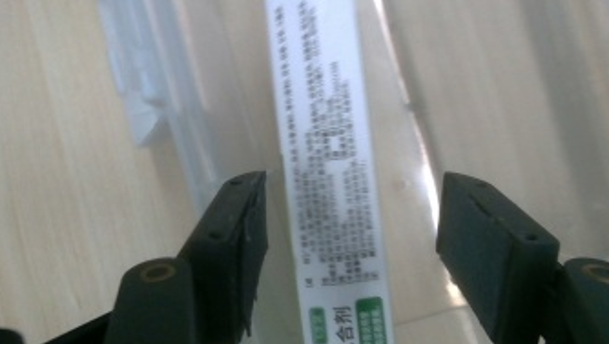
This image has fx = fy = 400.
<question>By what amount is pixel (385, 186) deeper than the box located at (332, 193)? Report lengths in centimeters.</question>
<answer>10.3 centimeters</answer>
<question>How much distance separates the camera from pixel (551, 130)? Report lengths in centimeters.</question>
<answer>20.8 centimeters</answer>
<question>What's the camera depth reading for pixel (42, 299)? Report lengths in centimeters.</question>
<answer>23.1 centimeters</answer>
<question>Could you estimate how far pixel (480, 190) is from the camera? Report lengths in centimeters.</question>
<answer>8.9 centimeters</answer>
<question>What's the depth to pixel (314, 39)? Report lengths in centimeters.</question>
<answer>11.5 centimeters</answer>
